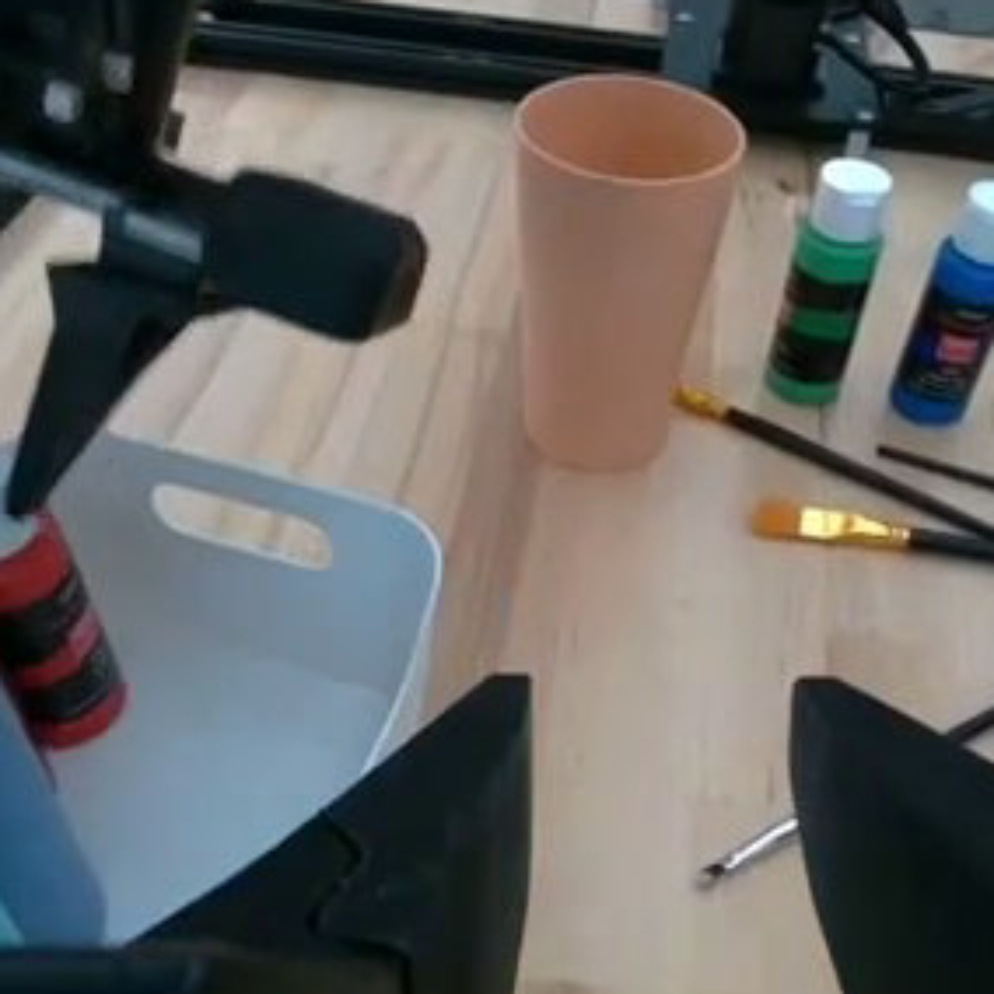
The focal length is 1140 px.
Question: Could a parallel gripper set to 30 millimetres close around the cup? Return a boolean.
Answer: false

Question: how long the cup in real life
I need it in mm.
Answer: I'd say 144 millimetres.

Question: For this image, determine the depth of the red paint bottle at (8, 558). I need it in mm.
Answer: About 281 millimetres.

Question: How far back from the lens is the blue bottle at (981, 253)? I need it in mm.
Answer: 431 millimetres, roughly.

